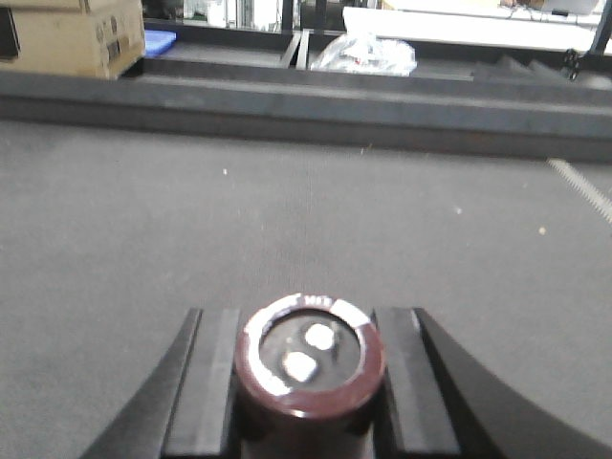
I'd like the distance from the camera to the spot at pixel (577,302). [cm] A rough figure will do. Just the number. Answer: 46
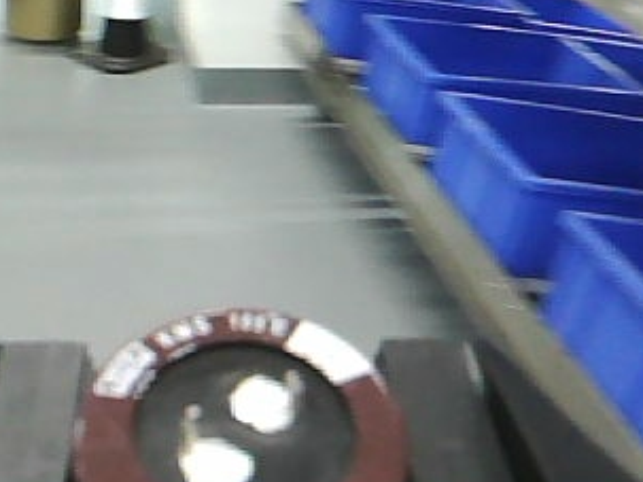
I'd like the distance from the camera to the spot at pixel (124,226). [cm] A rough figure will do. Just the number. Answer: 218
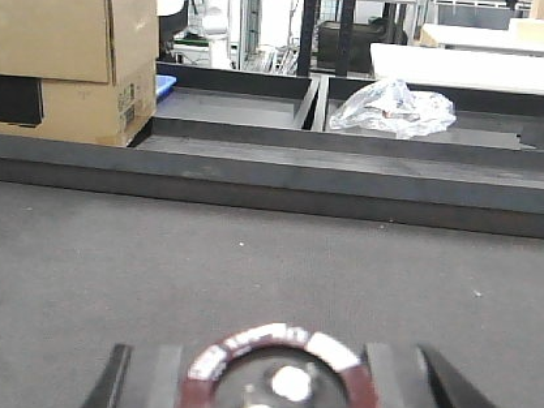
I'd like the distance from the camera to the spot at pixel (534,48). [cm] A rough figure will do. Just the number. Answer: 246
